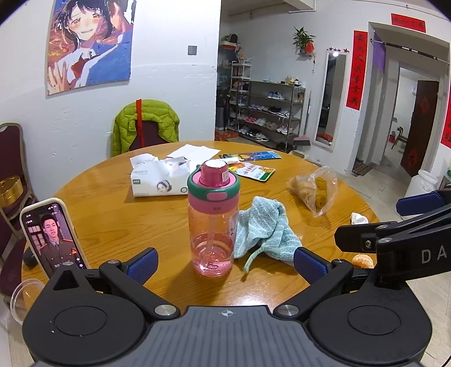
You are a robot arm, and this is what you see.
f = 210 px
width across the bottle near (213, 217) (cm): 6.6
the bottle near (213, 217) depth (cm): 25.8
